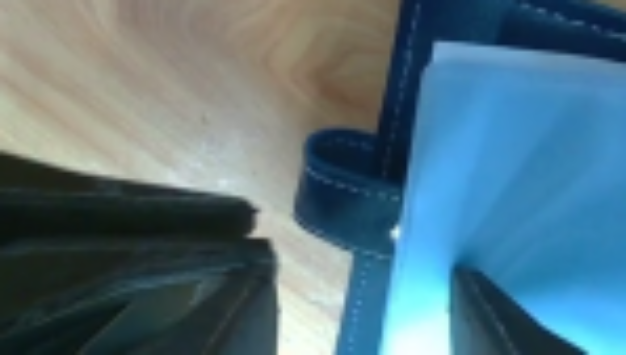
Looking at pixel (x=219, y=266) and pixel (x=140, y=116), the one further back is pixel (x=140, y=116).
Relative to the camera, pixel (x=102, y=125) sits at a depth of 0.196m.
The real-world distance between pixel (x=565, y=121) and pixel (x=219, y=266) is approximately 0.067m.
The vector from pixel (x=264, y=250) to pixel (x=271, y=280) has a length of 0.010m.
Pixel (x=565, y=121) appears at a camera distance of 0.120m.
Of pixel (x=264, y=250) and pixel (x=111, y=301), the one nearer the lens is pixel (x=111, y=301).
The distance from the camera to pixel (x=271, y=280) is 0.141m.
